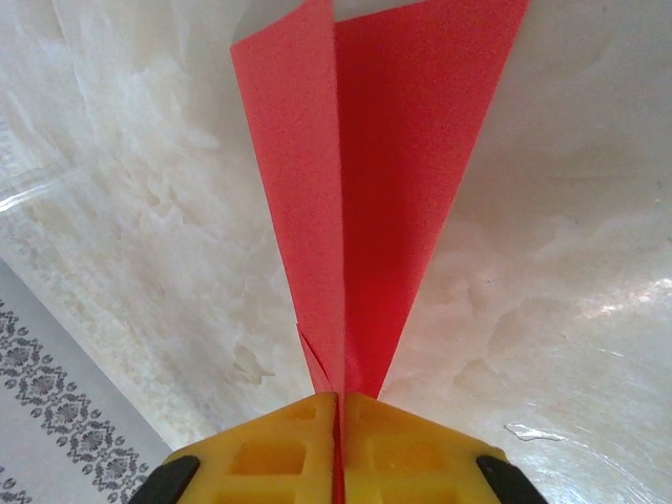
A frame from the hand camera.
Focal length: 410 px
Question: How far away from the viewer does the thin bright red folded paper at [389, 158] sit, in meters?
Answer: 0.105 m

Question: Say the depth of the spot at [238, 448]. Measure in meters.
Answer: 0.067 m

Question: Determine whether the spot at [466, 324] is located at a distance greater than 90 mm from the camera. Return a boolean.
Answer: True

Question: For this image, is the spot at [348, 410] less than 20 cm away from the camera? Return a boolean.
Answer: True

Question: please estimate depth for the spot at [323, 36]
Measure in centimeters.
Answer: 9.8 cm

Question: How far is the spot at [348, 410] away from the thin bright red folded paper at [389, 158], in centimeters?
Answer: 6.1 cm

